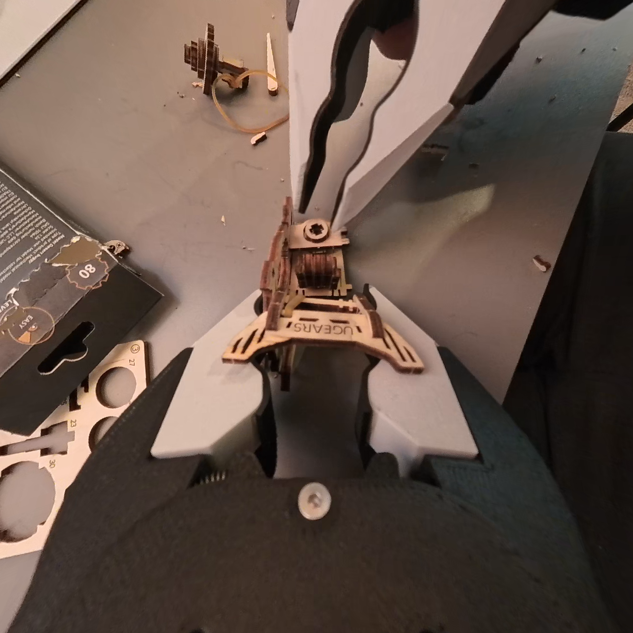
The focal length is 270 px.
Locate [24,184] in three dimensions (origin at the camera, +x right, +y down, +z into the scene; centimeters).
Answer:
(-16.7, -7.5, 15.2)

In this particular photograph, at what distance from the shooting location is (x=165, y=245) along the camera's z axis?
16.2 centimetres

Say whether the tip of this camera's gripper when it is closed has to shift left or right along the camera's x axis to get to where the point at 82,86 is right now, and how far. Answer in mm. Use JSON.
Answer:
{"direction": "left", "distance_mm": 168}

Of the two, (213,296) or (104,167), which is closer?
(213,296)

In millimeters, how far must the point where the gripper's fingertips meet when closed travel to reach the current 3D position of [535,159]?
165

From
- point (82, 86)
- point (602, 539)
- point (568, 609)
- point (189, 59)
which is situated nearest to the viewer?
point (568, 609)

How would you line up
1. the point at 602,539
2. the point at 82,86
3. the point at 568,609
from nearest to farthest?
the point at 568,609, the point at 602,539, the point at 82,86

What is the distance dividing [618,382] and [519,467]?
138 mm

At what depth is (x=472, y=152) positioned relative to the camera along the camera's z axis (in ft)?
0.57

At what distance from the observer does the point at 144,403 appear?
7.2cm

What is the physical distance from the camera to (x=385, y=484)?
51 millimetres

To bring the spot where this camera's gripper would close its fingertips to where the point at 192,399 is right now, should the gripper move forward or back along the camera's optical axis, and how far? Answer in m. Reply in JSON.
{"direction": "back", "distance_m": 0.079}

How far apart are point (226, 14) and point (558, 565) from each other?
335mm

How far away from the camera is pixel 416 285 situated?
6.06 inches

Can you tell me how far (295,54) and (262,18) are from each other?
6.47 inches

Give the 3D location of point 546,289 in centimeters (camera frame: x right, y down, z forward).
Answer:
(13.4, -1.6, 15.4)

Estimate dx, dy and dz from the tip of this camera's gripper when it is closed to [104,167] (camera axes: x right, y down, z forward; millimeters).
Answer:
(-140, -83, 23)

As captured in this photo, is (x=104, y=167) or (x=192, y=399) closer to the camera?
(x=192, y=399)

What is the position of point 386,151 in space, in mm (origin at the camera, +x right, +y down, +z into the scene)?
(27, -64, 103)

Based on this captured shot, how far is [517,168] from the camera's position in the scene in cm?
16.9

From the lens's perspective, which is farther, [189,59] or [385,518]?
[189,59]

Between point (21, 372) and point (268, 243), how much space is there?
0.439ft

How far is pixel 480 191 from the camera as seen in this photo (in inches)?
6.54

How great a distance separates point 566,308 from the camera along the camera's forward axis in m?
0.15

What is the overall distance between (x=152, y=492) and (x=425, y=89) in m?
0.14

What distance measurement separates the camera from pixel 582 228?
0.531 feet

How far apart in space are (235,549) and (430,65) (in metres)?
0.14
